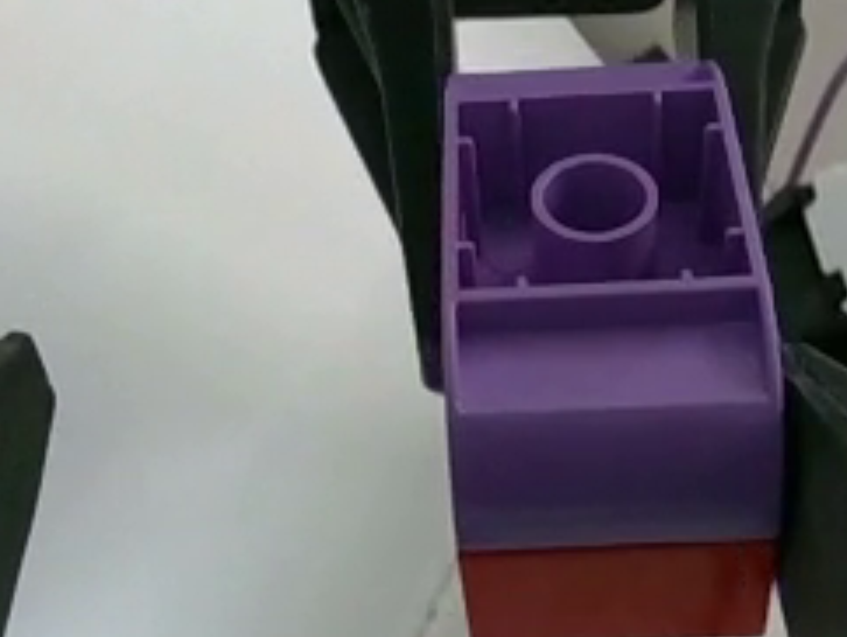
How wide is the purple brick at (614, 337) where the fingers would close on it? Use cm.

~3.2 centimetres

